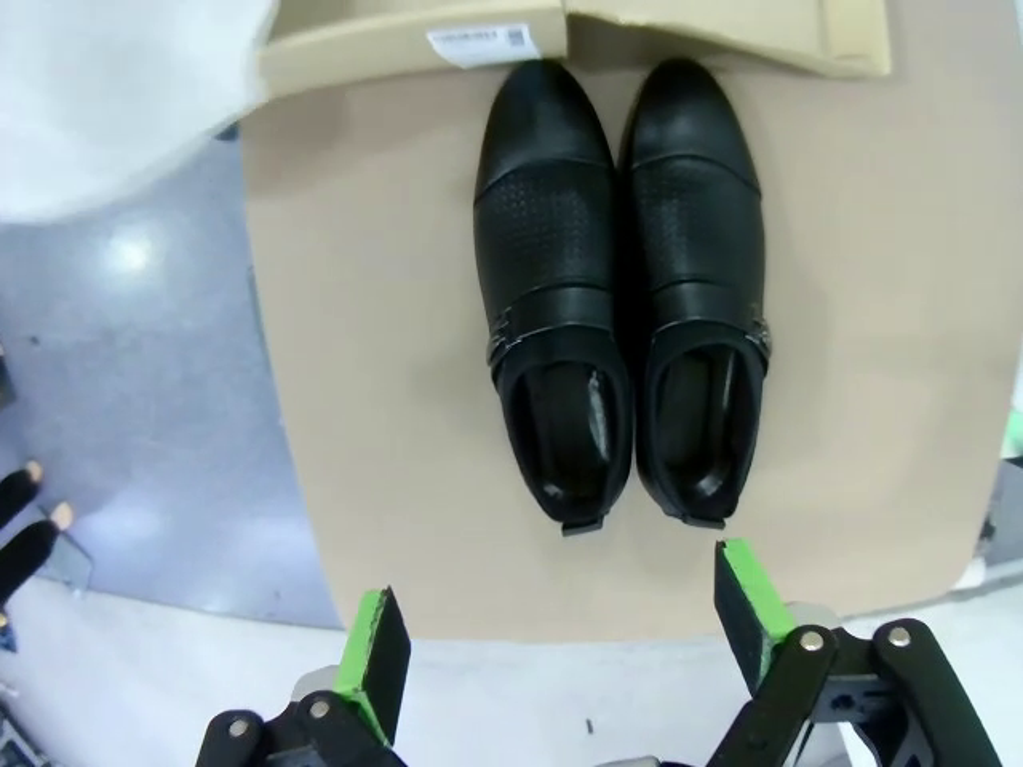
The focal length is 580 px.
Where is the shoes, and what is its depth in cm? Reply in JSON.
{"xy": [560, 240], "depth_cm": 29.7}
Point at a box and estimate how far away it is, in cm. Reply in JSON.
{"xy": [414, 48], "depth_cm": 26.5}
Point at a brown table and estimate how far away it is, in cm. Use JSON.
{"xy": [402, 398], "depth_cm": 40.5}
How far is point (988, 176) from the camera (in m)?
0.302
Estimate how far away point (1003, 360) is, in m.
0.350
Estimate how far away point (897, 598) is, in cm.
44.0
